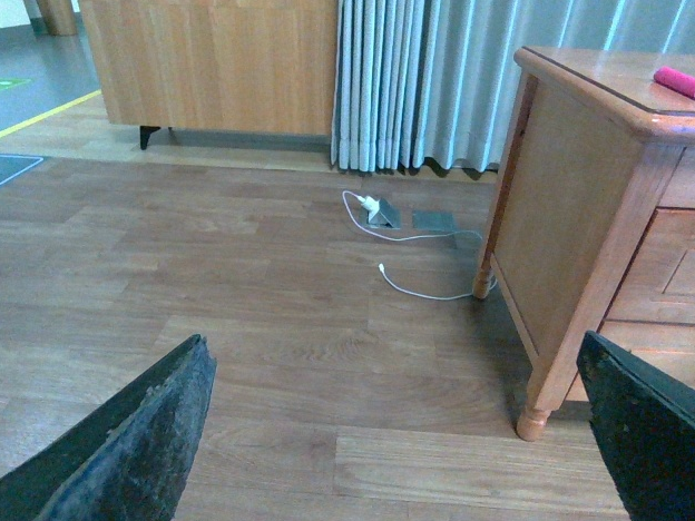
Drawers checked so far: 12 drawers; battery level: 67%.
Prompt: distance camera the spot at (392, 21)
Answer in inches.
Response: ~51.7 inches

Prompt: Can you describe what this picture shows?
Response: A room with a wood-look floor, a wooden cabinet with drawers on the right, white cables on the floor, a pale curtain and another wooden piece of furniture at the back, and dark gripper fingers at the lower edges.

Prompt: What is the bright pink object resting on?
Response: The top of the wooden cabinet

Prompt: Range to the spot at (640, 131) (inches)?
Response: ~16.1 inches

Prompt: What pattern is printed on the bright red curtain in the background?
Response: The curtain is not bright red; it is a pale blue-grey.

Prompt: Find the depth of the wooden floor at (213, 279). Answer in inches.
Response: ~41.0 inches

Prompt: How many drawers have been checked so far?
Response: So far, 12 drawers have been checked.

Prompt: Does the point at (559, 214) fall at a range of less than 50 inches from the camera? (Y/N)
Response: Y

